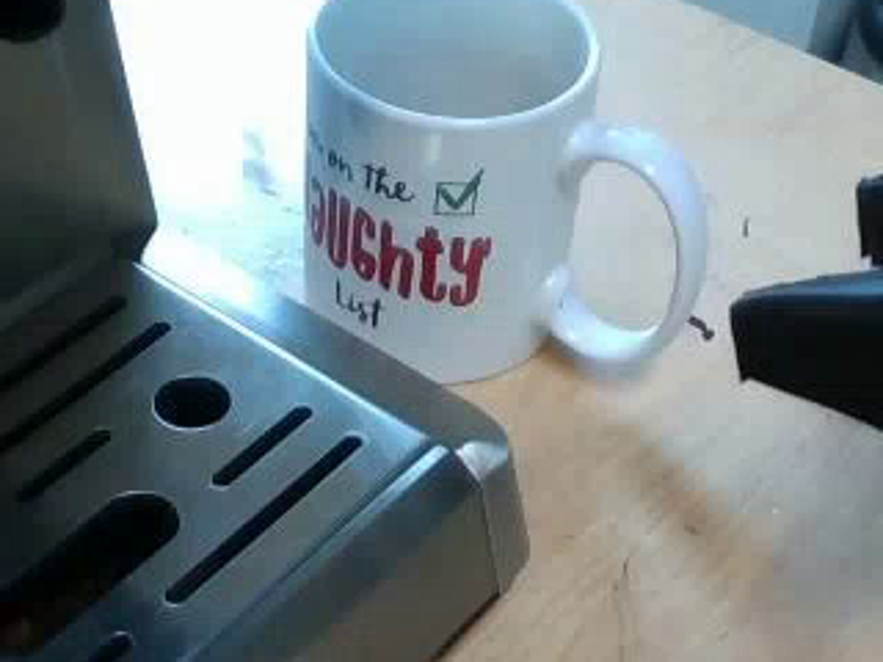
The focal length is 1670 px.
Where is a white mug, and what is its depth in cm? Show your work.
Pixel: (459, 139)
Opposite edges: (307, 173), (691, 173)
Size in the image = 691 - 307 = 384 px
True size ≈ 10.5 cm
Distance from the camera = focal length × true size / size in the image = 1670 × 10.5 / 384 = 45.7 cm
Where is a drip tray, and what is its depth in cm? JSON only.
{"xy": [84, 577], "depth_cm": 37.2}
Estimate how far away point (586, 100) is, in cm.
44.5
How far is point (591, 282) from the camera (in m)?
0.535
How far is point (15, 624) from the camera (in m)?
0.363
